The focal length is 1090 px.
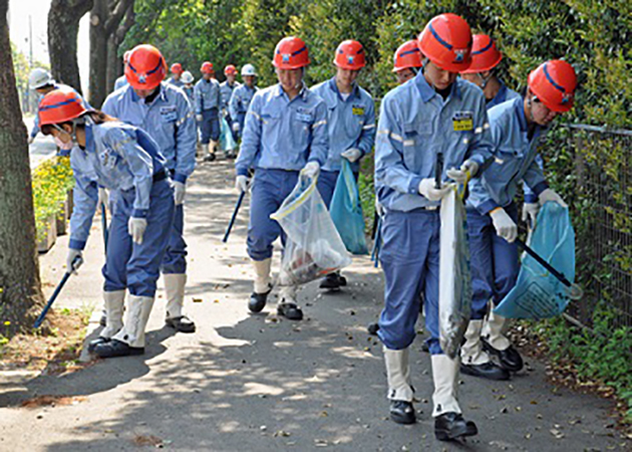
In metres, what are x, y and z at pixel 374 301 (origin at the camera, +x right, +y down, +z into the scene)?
(0.52, 0.68, 9.73)

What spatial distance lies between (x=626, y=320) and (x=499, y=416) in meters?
1.31

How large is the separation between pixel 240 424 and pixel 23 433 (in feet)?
3.93

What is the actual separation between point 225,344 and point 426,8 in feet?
16.0

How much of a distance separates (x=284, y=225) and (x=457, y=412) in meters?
3.12

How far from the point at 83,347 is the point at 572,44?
13.8 ft

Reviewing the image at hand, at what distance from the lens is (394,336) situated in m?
6.15

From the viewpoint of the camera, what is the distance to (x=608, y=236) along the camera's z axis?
7.27 metres

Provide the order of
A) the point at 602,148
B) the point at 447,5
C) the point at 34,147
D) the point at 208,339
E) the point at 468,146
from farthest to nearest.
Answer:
the point at 34,147 > the point at 447,5 > the point at 208,339 > the point at 602,148 > the point at 468,146

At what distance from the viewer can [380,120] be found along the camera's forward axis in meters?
5.93

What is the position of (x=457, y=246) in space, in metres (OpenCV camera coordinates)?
(0.74, 0.11, 5.67)

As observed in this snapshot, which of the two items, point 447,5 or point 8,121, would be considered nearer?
point 8,121

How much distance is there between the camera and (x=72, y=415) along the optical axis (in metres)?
6.34

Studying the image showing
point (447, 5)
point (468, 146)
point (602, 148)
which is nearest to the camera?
point (468, 146)

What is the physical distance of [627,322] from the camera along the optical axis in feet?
23.1

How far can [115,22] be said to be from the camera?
2875 cm

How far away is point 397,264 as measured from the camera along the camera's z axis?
601 centimetres

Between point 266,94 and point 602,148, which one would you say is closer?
point 602,148

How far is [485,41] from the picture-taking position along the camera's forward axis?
7.66 metres

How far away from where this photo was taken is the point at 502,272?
716cm

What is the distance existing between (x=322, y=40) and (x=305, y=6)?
3137mm

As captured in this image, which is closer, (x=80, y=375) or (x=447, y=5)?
(x=80, y=375)

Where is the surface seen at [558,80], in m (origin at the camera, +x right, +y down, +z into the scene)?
(1.47, -0.88, 6.61)
